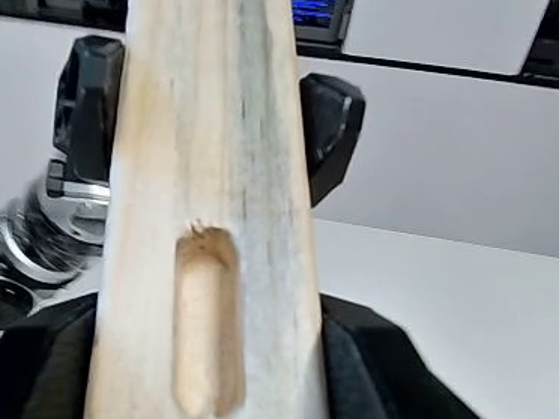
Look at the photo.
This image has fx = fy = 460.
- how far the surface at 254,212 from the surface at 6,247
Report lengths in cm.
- about 29.0cm
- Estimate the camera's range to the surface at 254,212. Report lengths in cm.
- about 9.1cm
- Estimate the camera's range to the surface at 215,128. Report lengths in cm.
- about 10.2cm
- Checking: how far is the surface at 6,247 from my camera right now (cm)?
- about 30.8cm
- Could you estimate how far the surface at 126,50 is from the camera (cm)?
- about 11.2cm
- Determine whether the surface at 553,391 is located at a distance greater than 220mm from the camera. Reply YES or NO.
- YES
